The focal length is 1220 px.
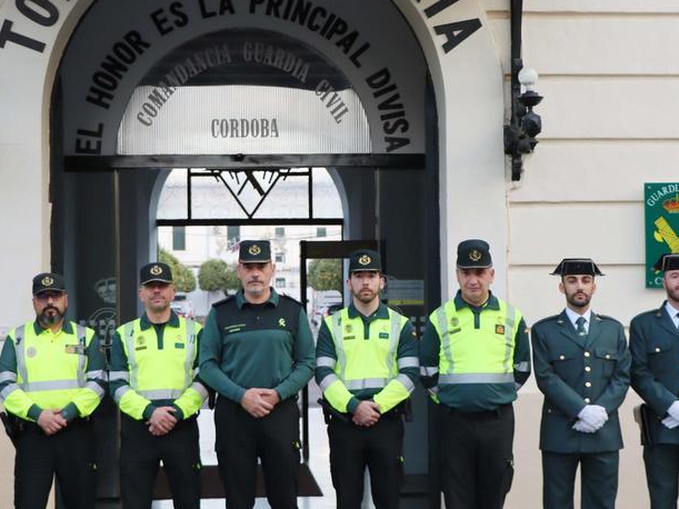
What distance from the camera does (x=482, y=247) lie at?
6.51 metres

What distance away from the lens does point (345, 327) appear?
6.52m

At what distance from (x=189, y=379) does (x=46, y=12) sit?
319 cm

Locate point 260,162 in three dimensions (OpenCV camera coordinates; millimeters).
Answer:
(-627, -728, 9716)

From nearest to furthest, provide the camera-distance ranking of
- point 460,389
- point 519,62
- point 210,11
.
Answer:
point 460,389, point 519,62, point 210,11

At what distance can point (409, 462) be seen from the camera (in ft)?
33.4

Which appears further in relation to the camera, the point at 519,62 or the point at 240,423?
the point at 519,62

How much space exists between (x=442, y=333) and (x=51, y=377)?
208cm

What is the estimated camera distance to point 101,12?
9818mm

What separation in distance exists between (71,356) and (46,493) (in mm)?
759

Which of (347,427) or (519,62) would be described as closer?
(347,427)

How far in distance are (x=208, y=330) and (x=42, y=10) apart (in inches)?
121

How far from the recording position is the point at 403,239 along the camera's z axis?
10.0 metres

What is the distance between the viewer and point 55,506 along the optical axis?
8.46m

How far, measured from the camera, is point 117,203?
10.1m

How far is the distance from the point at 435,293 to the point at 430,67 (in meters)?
1.63

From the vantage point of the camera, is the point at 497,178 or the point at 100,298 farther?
the point at 100,298

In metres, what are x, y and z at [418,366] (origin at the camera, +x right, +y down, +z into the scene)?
(0.42, 0.60, 6.53)

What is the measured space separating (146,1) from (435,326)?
461 cm

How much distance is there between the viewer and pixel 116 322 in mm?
10090

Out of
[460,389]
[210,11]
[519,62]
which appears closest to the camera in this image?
[460,389]

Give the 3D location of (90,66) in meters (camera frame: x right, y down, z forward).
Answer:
(-1.99, -1.51, 9.79)

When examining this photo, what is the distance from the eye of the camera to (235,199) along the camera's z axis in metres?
11.3
